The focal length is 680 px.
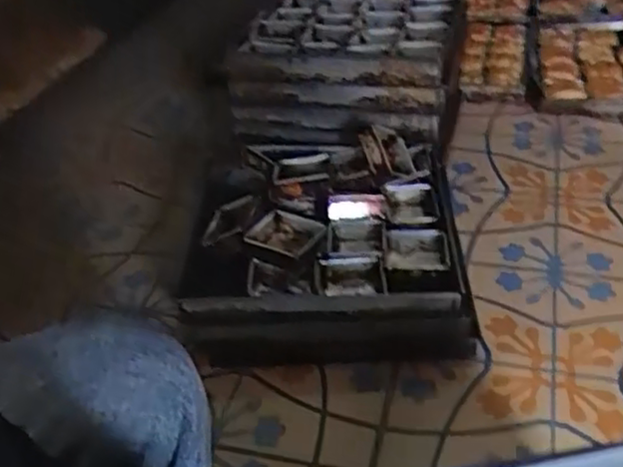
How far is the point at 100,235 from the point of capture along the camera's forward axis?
5.127 feet

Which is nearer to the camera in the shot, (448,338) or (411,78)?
(448,338)

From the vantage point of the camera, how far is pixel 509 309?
1.216 meters

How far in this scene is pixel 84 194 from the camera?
5.755 feet

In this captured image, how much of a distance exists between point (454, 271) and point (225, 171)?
0.508 meters

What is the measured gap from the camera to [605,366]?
1095 millimetres

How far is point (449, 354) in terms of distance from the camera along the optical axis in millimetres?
1104

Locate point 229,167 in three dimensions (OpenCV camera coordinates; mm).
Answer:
(-160, -128, 1332)

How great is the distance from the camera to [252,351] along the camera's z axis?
1.133 meters

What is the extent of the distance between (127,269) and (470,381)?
0.794 m

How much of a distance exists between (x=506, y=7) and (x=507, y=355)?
1.471m

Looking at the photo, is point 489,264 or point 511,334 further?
point 489,264

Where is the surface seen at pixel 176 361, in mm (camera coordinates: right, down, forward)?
(-98, 93, 491)

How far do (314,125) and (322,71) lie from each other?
0.126 m

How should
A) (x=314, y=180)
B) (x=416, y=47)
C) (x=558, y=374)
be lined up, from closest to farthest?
(x=558, y=374) < (x=314, y=180) < (x=416, y=47)

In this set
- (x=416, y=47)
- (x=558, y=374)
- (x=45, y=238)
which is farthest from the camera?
(x=45, y=238)

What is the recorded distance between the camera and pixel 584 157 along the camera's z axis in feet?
4.998

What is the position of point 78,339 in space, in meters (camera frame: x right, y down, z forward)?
(-0.162, 0.074, 0.475)

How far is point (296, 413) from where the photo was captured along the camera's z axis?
3.588 feet

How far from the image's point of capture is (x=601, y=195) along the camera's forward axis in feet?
4.757

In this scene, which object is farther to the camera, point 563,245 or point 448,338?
point 563,245

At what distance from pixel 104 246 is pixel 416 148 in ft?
2.397

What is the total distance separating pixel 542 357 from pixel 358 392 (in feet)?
1.012
